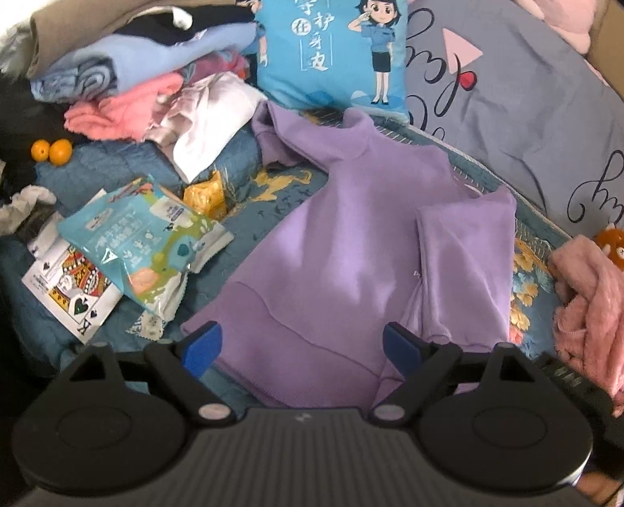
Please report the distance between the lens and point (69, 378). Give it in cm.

5.7 centimeters

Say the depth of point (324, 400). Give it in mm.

201 millimeters

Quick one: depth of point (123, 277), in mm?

207 millimeters

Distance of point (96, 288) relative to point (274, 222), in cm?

20.0 centimeters

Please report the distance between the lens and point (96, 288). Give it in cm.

22.4 centimeters

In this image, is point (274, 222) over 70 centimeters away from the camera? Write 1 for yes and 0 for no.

0

